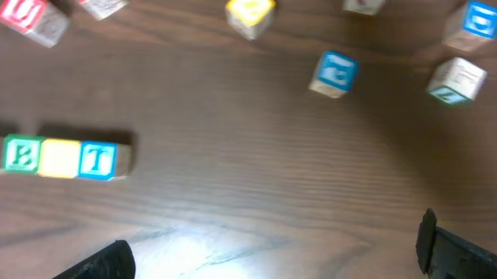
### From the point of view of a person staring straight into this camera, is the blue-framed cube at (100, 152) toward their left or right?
right

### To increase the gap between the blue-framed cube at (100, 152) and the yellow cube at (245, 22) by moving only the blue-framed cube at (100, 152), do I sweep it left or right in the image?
left

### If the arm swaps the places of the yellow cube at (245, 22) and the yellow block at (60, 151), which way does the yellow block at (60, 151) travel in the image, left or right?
right

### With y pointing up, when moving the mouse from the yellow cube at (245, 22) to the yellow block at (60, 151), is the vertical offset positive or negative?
negative

